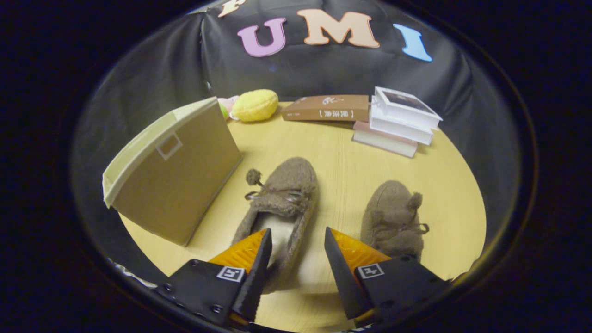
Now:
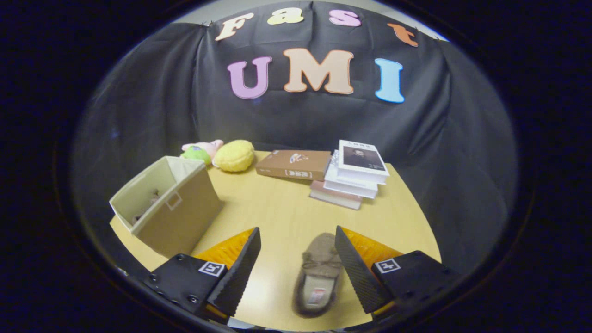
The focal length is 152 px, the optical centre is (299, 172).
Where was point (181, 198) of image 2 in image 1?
[181, 141]
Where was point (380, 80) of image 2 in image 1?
[404, 39]
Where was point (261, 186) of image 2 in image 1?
[290, 131]
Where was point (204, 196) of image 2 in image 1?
[216, 142]
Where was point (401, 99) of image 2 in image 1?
[429, 58]
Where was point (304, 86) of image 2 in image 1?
[326, 39]
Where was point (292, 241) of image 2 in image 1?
[340, 196]
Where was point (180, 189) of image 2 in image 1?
[180, 129]
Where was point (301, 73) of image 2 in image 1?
[321, 29]
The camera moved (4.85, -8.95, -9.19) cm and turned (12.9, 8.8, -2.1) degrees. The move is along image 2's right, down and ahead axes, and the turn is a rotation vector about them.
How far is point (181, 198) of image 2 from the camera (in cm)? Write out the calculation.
In image 1: (181, 141)
Lens distortion: too large to triangulate
Depth by eye: about 24.8 cm
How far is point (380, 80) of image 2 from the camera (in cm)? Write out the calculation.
In image 1: (404, 39)
Lens distortion: too large to triangulate
Depth by eye: about 55.3 cm
